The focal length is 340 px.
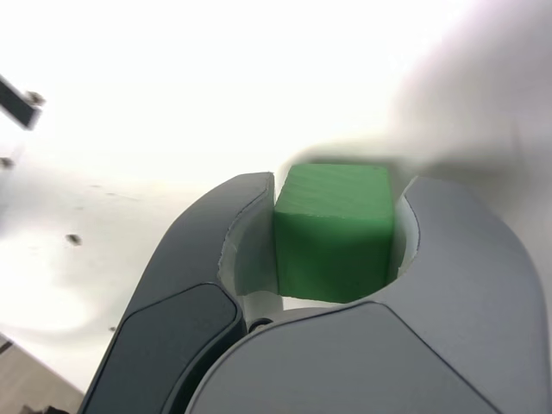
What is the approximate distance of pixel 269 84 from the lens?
6.06 inches

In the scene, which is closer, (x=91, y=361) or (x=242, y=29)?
(x=242, y=29)

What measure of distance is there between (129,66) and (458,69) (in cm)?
15.0

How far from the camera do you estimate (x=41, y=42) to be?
17.4 centimetres

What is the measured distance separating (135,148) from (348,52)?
0.413 feet

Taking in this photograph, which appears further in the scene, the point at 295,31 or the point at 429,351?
the point at 295,31

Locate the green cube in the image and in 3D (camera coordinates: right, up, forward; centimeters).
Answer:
[334,237], at (1.9, -1.0, 10.7)

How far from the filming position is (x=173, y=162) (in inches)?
7.50

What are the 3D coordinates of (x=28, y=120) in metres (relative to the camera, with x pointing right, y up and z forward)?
(-0.149, 0.053, 0.203)

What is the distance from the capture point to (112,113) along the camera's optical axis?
0.604 feet

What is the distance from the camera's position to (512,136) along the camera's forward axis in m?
0.139

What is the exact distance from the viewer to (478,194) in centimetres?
15.4

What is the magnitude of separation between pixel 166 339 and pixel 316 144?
12.0 centimetres

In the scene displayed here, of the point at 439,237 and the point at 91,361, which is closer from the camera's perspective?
the point at 439,237

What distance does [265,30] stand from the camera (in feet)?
0.470

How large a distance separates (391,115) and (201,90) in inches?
3.55

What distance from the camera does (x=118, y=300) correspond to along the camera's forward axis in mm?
276

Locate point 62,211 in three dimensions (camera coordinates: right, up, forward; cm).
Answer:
(-15.0, -0.3, 23.7)
